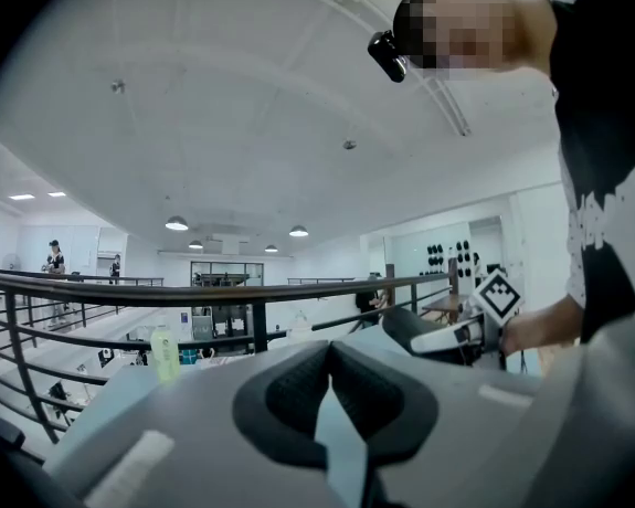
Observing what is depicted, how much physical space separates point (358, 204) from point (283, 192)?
221.0cm

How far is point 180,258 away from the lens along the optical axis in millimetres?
6023

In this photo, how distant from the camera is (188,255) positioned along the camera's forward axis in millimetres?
6100

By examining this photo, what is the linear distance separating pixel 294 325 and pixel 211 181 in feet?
16.033

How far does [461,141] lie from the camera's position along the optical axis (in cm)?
210.8

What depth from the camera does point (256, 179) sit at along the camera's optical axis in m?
4.063

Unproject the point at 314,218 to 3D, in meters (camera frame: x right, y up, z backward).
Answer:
(-0.127, 1.314, -6.017)

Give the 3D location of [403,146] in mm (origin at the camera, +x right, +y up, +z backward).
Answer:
(1760, 2280, -2889)

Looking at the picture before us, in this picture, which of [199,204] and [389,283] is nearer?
[389,283]

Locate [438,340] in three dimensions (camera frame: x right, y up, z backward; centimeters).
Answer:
(16.6, -12.0, -18.0)

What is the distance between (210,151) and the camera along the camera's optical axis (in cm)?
290.0

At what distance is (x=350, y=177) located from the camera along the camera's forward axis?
161.88 inches

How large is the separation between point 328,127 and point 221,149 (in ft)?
7.206

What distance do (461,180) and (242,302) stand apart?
11.812 ft

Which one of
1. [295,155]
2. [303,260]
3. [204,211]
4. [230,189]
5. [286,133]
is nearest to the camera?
[286,133]

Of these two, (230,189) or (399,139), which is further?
(230,189)

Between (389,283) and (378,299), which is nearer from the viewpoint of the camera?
(389,283)

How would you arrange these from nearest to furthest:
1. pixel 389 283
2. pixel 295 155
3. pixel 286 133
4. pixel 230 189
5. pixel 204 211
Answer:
pixel 389 283
pixel 286 133
pixel 295 155
pixel 230 189
pixel 204 211

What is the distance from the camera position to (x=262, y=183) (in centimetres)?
427.6

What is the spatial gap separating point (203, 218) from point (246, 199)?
212.9cm

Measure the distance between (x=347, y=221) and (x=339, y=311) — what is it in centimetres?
270.1

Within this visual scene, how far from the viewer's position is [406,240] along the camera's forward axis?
16.789 feet

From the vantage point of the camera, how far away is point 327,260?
5788 mm
